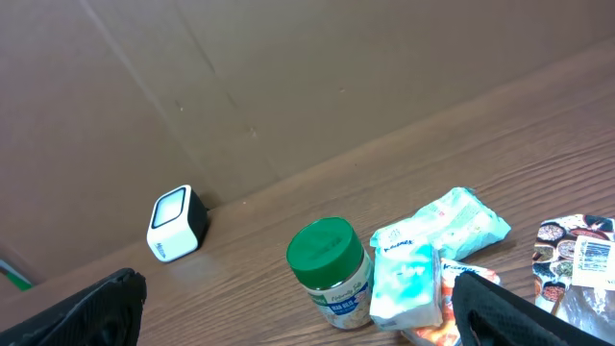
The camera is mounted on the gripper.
The smaller tissue pack at pixel (405, 283) and the teal tissue pack at pixel (452, 223): which of them is farther from the lens? Answer: The teal tissue pack.
Between point (99, 153) and point (456, 263), what's closest to the camera? Answer: Point (456, 263).
Tell me how far into the scene the green-lidded jar at pixel (331, 271) sits, measured from the camera. Answer: About 252mm.
